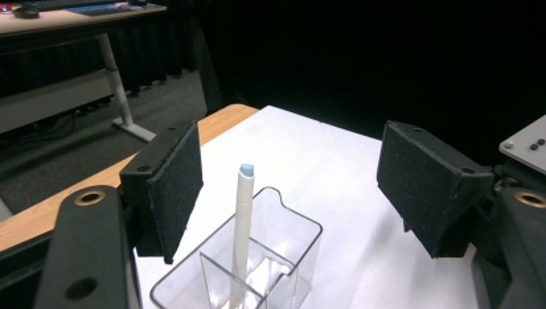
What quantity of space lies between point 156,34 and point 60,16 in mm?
1364

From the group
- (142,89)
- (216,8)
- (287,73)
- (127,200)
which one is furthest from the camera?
(142,89)

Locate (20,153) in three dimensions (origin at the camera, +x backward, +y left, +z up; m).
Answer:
(-1.575, 1.413, 0.004)

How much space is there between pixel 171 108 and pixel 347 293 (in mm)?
1977

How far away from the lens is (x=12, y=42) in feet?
2.578

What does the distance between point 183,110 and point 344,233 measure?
1867mm

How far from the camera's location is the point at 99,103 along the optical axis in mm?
2049

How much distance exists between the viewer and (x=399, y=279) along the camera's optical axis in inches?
11.75

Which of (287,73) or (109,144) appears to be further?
(109,144)

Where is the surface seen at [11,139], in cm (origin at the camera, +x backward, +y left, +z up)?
(-164.0, 152.4, 8.9)

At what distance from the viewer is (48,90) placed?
140.1 centimetres

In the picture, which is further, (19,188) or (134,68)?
(134,68)

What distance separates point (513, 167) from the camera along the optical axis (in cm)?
23.7

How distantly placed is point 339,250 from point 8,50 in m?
1.017

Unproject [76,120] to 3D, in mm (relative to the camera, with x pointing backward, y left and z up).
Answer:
(-1897, 1322, 227)

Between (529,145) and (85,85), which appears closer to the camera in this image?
(529,145)

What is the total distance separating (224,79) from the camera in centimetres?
144.7

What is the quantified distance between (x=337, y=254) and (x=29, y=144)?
2010 mm

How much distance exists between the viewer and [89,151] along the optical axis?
160.5cm

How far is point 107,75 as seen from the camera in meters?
1.596

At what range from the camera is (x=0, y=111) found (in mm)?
1279

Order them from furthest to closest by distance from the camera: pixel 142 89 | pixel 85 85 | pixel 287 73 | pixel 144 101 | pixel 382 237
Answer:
pixel 142 89, pixel 144 101, pixel 85 85, pixel 287 73, pixel 382 237

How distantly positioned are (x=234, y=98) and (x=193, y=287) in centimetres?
132.8
